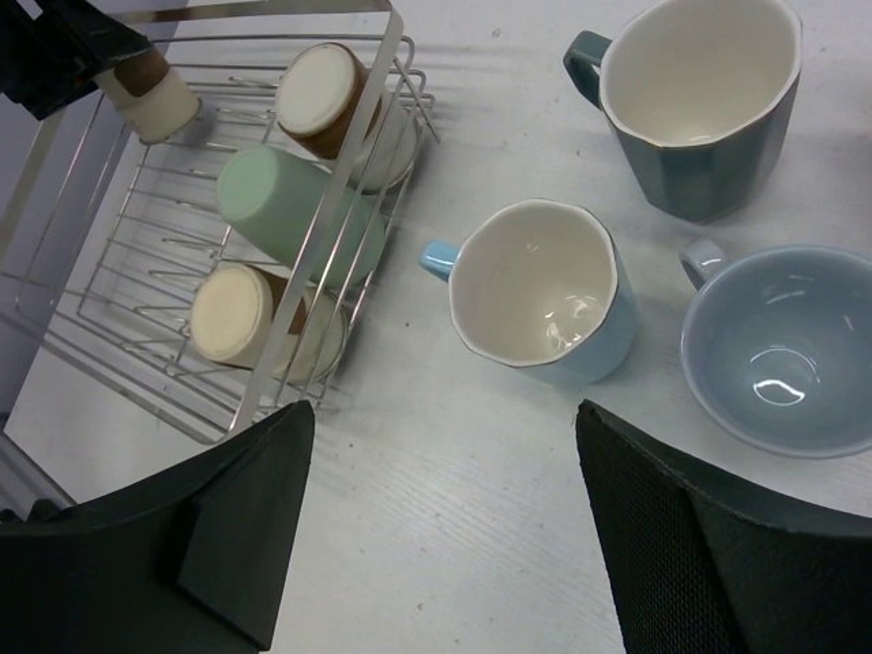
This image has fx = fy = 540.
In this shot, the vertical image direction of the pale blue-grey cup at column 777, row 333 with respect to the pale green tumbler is down.
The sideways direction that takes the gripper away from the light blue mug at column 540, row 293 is left.
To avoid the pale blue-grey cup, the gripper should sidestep left.
